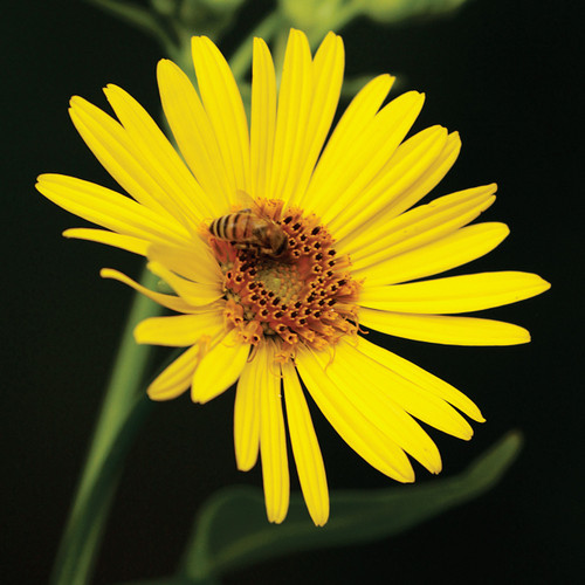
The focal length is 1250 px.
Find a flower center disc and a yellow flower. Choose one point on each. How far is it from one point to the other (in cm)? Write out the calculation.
Flower center disc: pixel (286, 281), depth: about 20.4 cm
Yellow flower: pixel (297, 255), depth: about 20.3 cm
Offset across the image: about 0.5 cm
Depth offset = 20.4 - 20.3 = 0.1 cm
Distance = sqrt(offset across the image^2 + depth offset^2) = sqrt(0.5^2 + 0.1^2) = 0.5 cm
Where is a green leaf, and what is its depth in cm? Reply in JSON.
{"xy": [348, 522], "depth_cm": 21.0}
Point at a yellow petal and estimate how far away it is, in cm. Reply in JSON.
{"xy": [455, 293], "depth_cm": 19.5}
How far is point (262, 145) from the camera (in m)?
0.20
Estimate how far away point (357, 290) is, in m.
0.20
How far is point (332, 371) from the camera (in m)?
0.19
